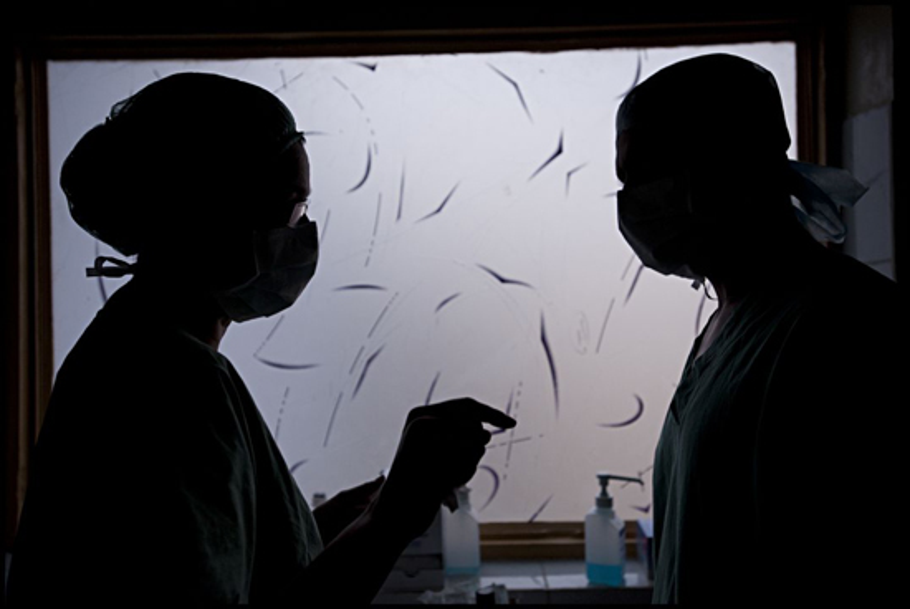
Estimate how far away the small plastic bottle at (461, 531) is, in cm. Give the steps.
Edge pixels: (462, 486), (465, 576)
Physical span ≈ 17.9 cm
Span in pixels = √((465 − 462)² + (576 − 486)²) = 90 px
Focal length ≈ 690 px
Depth = focal length × physical span / span in pixels = 690 × 17.9 / 90 = 137.2 cm
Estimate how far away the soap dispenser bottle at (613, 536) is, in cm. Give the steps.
Edge pixels: (618, 474), (598, 587)
Physical span ≈ 21.7 cm
Span in pixels = √((618 − 598)² + (587 − 474)²) = 115 px
Depth = focal length × physical span / span in pixels = 690 × 21.7 / 115 = 130.2 cm
